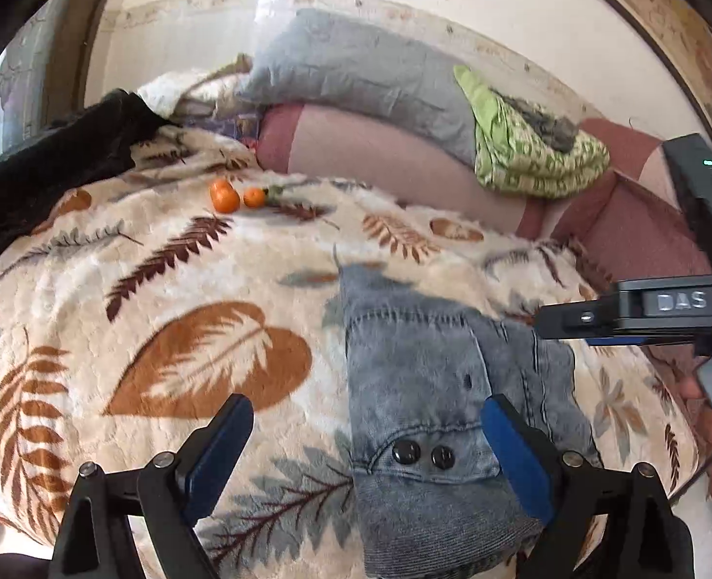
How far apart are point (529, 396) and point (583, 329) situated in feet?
0.32

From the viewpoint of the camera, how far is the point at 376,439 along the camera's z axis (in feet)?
0.46

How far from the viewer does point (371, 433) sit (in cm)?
14.4

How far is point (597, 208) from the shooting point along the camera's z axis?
68.9 centimetres

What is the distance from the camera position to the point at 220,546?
100 mm

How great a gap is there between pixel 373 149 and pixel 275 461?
66.5cm

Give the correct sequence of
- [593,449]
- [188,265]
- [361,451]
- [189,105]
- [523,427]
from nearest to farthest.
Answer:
1. [523,427]
2. [361,451]
3. [593,449]
4. [188,265]
5. [189,105]

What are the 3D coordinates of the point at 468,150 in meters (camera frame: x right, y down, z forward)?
(0.266, -0.338, 0.632)

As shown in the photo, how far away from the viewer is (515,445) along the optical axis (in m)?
0.07

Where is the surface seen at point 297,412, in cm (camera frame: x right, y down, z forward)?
(-3.9, 7.9, 18.2)

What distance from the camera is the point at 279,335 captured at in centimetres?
23.6

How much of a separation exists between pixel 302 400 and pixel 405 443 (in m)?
0.08

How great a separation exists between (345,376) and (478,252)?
0.40m

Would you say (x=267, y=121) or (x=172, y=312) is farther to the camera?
(x=267, y=121)

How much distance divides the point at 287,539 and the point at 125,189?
50.6 cm

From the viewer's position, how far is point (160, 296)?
23.0cm

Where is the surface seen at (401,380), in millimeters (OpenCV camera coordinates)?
(26, 51, 164)

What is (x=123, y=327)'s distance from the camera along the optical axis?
187 mm

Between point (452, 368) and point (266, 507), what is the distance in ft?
0.46

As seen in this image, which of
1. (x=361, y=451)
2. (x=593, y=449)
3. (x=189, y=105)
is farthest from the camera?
(x=189, y=105)

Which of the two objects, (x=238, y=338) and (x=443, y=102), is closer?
(x=238, y=338)

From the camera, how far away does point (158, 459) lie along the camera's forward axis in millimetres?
63

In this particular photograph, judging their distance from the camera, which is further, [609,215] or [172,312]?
[609,215]
